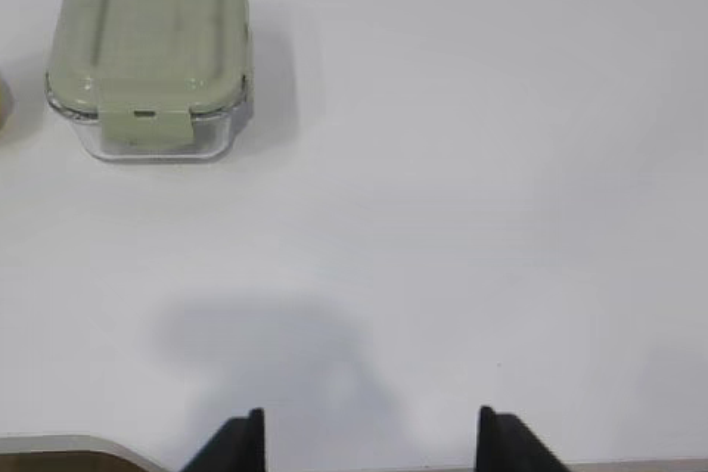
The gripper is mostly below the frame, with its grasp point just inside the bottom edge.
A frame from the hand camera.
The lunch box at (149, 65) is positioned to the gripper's left.
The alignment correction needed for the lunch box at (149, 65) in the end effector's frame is 11 centimetres left and 3 centimetres up.
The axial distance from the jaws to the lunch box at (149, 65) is 31 centimetres.
